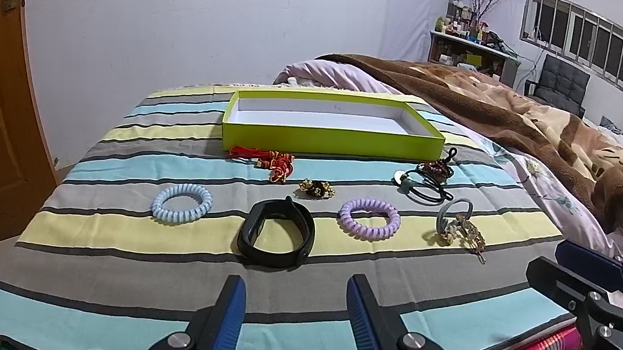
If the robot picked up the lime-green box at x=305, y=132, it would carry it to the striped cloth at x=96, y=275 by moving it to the left in the frame.
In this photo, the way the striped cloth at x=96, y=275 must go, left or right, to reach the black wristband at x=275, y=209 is right.
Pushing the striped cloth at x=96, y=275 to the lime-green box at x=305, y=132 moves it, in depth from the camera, farther
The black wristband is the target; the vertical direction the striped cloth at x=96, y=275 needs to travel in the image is up.
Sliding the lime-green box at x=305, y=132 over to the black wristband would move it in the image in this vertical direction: down.
